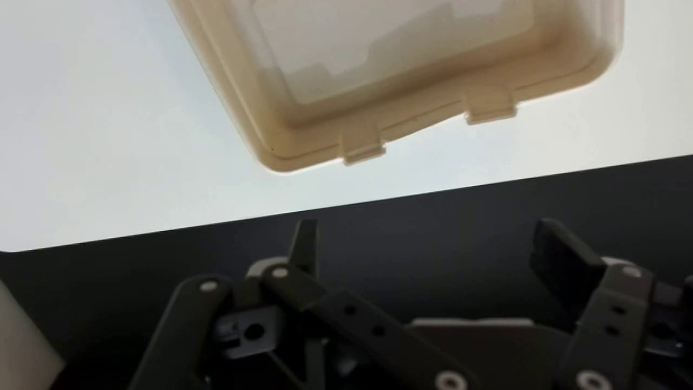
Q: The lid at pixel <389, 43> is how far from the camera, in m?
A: 0.258 meters, roughly.
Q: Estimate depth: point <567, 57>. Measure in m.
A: The depth is 0.245 meters.
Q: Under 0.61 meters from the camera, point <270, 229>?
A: Yes.
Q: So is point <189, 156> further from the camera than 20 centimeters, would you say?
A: Yes.
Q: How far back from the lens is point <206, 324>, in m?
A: Roughly 0.094 meters from the viewpoint.
